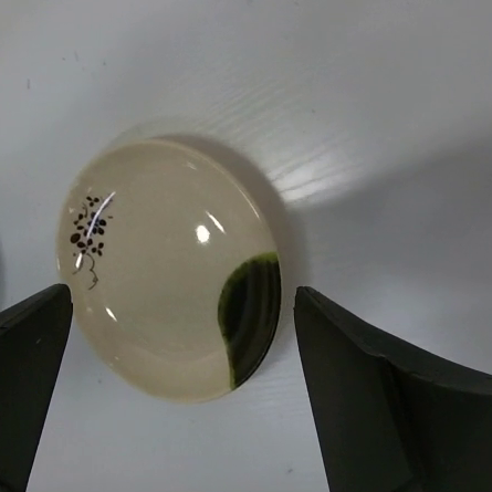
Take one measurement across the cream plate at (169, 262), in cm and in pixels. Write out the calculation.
Actual size ≈ 14.7 cm
Opposite edges: (127, 145), (216, 397)
Size in the image = √((216 - 127)² + (397 - 145)²) = 267 px
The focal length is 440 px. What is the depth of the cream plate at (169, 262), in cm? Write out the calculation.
Distance = focal length · actual size / size in the image = 440 · 14.7 / 267 = 24.2 cm
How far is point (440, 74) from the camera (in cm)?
16.9
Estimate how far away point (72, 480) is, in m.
0.344
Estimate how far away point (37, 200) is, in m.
0.301
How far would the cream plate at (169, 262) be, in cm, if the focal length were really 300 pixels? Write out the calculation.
Distance = focal length · actual size / size in the image = 300 · 14.7 / 267 = 16.5 cm
